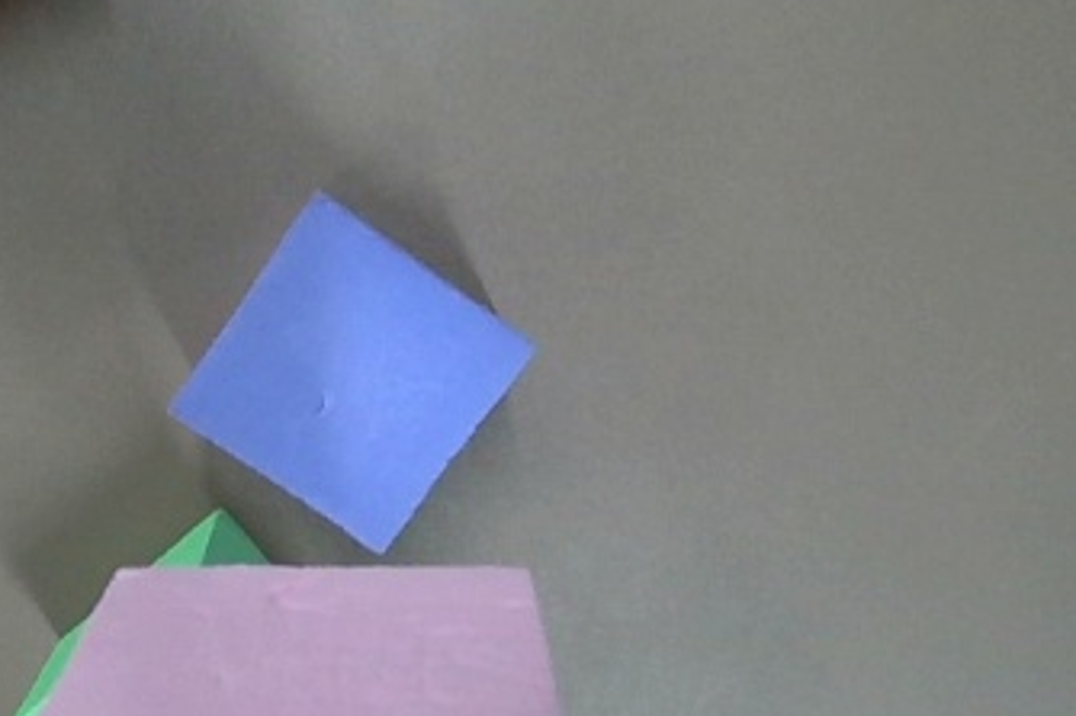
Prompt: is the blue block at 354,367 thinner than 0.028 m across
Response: no

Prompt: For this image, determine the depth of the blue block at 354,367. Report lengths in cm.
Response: ~28 cm

